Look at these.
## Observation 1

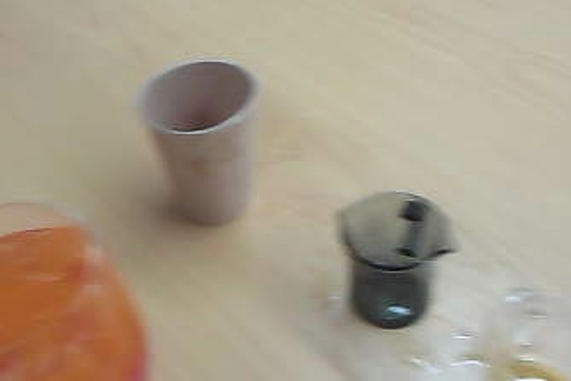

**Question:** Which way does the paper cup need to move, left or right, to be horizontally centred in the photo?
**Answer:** right

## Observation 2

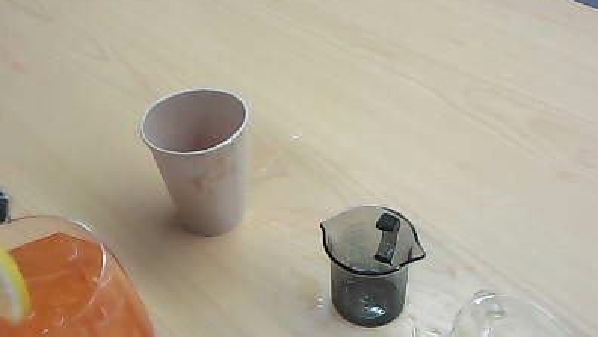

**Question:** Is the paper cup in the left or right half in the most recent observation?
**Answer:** left

